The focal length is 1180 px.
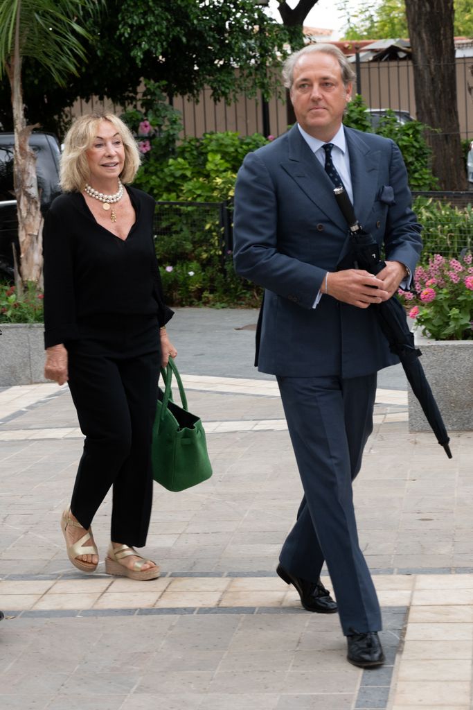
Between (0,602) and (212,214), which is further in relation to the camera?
(212,214)

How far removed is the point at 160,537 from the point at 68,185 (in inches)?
67.9

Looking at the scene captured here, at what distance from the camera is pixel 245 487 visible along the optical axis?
6.26 meters

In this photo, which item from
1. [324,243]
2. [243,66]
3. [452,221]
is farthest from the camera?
[243,66]

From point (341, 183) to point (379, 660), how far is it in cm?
158

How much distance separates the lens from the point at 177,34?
1528 centimetres

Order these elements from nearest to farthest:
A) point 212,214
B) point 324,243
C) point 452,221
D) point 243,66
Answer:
1. point 324,243
2. point 452,221
3. point 212,214
4. point 243,66

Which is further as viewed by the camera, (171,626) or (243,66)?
(243,66)

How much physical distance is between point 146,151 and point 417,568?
10.8m

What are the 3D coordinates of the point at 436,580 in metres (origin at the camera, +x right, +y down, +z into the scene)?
(0.78, 0.88, 4.64)

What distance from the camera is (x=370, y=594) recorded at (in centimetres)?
389

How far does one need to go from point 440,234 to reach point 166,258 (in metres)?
3.72

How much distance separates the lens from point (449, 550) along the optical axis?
504 centimetres

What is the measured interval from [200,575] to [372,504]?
4.01 feet

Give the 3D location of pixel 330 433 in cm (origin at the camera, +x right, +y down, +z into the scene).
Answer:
(31, 26, 395)

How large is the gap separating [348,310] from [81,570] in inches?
71.4

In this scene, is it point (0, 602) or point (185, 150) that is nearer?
point (0, 602)

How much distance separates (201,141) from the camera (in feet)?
49.0

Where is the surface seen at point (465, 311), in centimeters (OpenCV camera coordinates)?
(140, -27, 728)

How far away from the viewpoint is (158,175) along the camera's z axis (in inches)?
575

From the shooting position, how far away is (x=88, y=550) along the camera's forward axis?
5.02m

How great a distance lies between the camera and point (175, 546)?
536 cm

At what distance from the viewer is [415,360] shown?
3.98m
